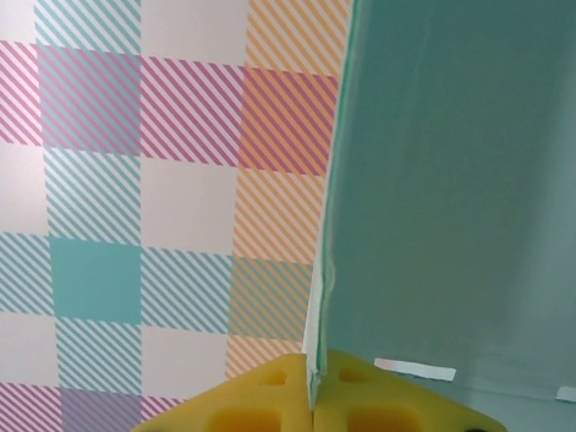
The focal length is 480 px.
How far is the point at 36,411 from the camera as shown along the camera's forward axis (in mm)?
540

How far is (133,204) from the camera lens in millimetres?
449

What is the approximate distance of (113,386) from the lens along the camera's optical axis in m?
0.522

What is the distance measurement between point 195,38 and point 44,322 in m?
0.323

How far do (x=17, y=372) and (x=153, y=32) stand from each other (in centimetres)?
38.4

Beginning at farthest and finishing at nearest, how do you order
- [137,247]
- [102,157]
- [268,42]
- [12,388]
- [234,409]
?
1. [12,388]
2. [137,247]
3. [102,157]
4. [268,42]
5. [234,409]

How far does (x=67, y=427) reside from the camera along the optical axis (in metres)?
0.545

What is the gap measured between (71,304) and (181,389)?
14.4cm

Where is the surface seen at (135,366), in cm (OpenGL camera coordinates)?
(-15.9, -15.7, -51.2)

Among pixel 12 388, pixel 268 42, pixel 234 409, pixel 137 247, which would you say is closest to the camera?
pixel 234 409

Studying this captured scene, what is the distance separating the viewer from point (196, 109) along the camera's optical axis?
1.362 feet

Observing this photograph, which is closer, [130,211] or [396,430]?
[396,430]

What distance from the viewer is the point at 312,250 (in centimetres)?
45.4

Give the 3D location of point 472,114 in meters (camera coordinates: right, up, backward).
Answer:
(0.156, 0.086, -0.396)

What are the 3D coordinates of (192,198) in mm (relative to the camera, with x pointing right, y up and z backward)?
(-87, 16, -444)

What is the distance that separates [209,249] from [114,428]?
249 mm

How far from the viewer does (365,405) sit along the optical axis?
0.071 metres

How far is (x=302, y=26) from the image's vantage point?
15.18 inches

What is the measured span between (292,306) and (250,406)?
408 mm

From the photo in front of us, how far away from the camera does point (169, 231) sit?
45.6 centimetres

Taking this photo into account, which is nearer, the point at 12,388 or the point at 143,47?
the point at 143,47

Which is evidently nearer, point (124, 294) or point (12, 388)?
point (124, 294)

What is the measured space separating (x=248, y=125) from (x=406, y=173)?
5.64 inches
